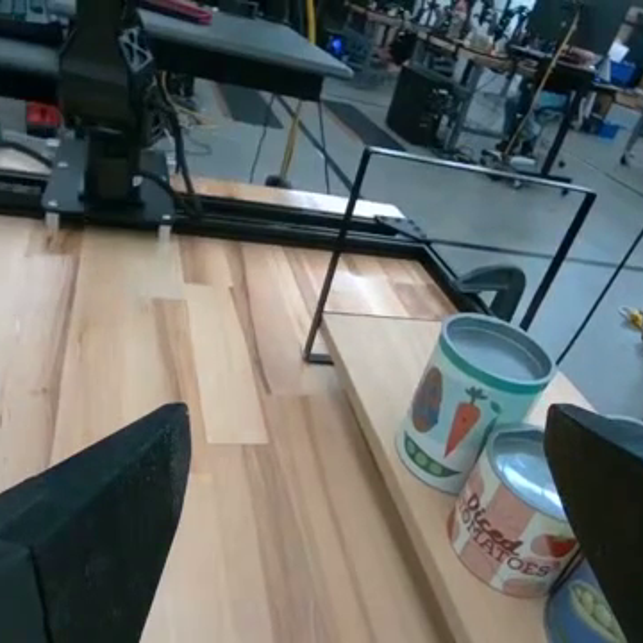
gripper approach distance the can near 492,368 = 18.7 cm
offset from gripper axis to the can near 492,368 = 8.0 cm to the right; 7.6 cm down
